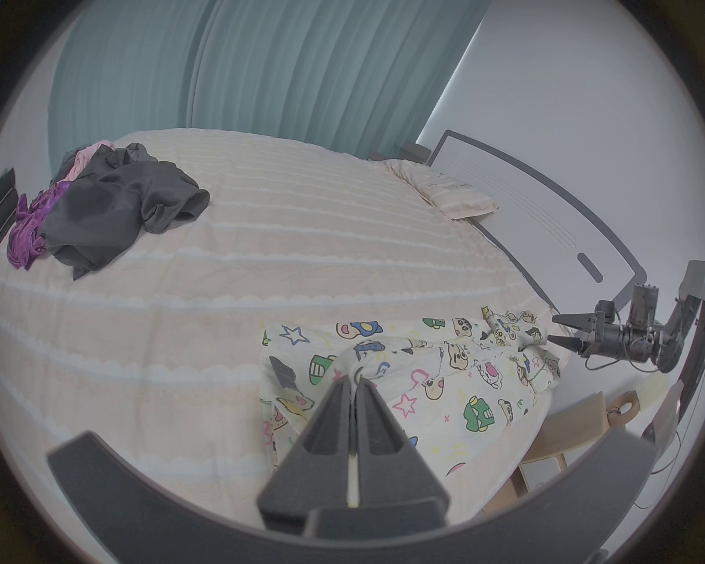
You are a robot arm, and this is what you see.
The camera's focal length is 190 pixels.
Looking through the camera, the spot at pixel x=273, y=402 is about one hundred thirty millimetres away.
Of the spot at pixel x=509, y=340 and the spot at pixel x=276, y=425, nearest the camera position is the spot at pixel x=276, y=425.
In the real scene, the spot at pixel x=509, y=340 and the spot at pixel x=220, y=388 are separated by four hundred thirty-four millimetres, point to point.
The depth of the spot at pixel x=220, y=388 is one hundred twenty-eight millimetres.
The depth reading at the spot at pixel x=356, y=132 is one thousand two hundred twenty-eight millimetres.
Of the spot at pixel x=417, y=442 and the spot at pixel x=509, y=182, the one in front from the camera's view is the spot at pixel x=417, y=442.
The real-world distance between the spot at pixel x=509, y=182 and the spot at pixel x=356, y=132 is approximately one thousand one hundred twenty millimetres.
